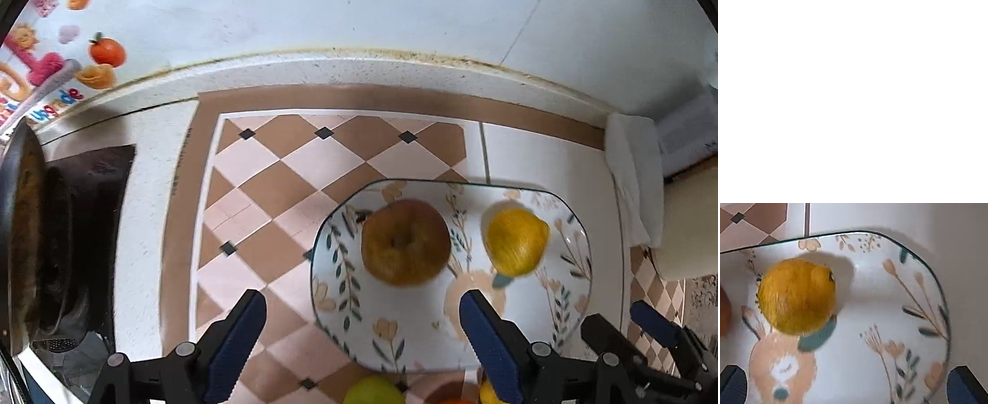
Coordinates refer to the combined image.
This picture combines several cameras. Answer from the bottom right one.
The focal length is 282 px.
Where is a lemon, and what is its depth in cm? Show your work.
Location: (796, 295)
Edge pixels: (759, 283), (834, 310)
Span in pixels = sqrt((834 - 759)**2 + (310 - 283)**2) = 80 px
Physical span ~ 5.6 cm
Distance = focal length * physical span / span in pixels = 282 * 5.6 / 80 = 19.7 cm
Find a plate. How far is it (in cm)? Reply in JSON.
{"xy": [920, 274], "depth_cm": 20.2}
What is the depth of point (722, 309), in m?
0.217
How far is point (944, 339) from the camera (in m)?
0.184
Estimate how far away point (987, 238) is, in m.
0.223
